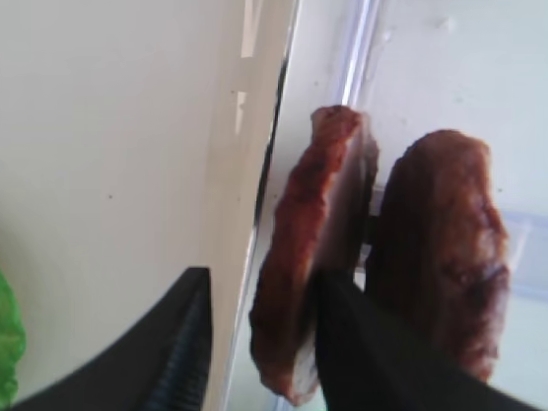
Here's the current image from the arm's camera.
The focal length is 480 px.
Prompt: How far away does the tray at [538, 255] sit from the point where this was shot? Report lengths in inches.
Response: 7.9 in

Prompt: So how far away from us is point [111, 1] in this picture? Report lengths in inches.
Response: 7.1 in

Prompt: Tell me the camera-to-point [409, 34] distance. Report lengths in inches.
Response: 7.1 in

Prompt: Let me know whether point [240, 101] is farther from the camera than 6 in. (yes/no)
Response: yes

